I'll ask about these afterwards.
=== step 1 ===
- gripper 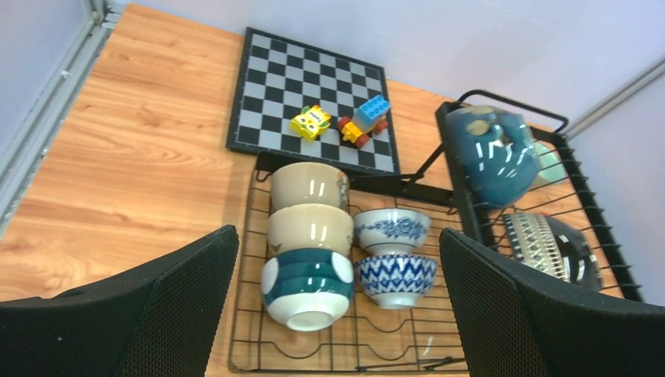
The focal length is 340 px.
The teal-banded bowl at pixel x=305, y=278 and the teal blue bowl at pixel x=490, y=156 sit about 225 mm from each other.
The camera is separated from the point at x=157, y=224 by 456 mm.
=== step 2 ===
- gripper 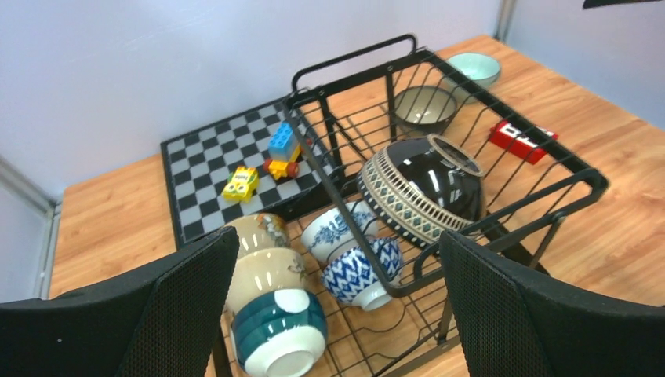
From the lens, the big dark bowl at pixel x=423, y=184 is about 240 mm away.
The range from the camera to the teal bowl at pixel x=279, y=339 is 355 mm.
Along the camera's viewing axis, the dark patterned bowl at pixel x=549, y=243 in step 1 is 278 mm out.
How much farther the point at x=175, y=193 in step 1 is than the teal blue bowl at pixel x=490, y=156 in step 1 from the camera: 168 mm.
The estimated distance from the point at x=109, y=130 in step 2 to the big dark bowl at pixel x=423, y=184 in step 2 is 713 mm.
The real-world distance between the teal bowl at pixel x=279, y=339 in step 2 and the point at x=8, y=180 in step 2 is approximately 679 mm.
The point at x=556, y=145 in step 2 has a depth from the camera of 303 mm.
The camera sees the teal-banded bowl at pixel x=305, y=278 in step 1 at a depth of 366 mm.
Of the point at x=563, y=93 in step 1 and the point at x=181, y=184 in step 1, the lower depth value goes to the point at x=181, y=184 in step 1.
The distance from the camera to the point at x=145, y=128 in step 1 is 521 mm.
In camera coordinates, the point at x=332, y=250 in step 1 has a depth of 395 mm.
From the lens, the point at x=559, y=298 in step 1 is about 73 mm away.
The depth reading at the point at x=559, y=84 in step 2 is 744 mm.
